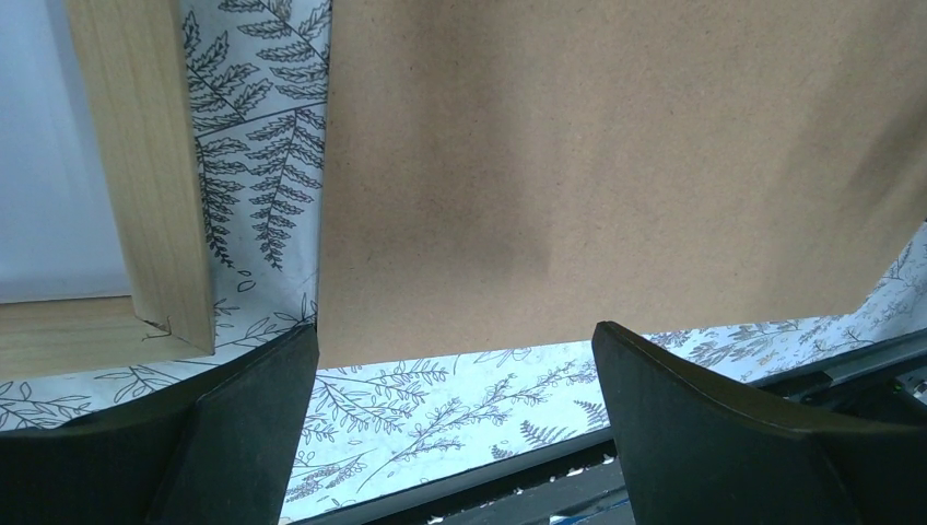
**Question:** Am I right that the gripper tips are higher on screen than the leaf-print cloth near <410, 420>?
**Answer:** yes

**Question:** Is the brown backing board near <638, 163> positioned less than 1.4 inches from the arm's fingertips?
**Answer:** no

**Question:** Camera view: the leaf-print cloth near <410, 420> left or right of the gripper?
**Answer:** left

